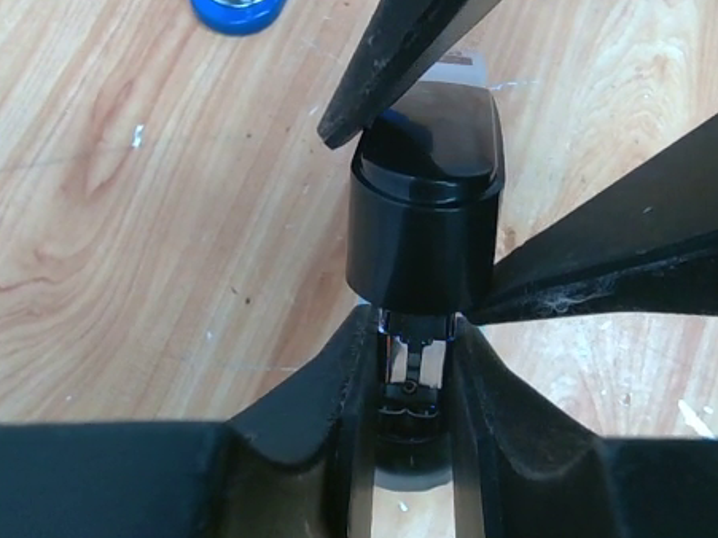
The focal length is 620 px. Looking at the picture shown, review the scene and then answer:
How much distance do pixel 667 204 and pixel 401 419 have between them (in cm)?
6.6

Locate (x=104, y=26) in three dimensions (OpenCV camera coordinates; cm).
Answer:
(-9.9, -9.5, 25.0)

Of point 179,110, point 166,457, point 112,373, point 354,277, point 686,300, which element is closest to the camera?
point 166,457

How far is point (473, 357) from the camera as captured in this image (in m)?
0.11

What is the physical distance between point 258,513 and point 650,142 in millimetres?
251

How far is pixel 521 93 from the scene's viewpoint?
25.1 centimetres

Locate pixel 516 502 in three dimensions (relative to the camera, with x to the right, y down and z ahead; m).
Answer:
(0.012, 0.018, 0.047)

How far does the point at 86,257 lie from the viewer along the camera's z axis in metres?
0.23

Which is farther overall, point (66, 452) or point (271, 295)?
point (271, 295)

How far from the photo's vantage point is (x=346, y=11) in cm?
25.5

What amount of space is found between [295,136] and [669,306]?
0.605 feet

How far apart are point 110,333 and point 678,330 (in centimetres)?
21.0

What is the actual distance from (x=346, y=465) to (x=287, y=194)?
178mm

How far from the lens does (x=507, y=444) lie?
7.2 centimetres

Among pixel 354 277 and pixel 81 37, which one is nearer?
pixel 354 277

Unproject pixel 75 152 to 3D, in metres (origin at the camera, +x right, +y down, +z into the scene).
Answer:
(-0.104, -0.043, 0.238)

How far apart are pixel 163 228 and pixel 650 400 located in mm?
191

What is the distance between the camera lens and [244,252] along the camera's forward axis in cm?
23.2

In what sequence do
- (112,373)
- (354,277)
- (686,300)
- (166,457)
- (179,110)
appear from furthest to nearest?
(179,110) → (112,373) → (354,277) → (686,300) → (166,457)

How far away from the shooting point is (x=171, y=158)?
0.24 m

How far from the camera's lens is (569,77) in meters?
0.25

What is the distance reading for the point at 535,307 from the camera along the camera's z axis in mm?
103

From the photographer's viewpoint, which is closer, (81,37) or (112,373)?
(112,373)
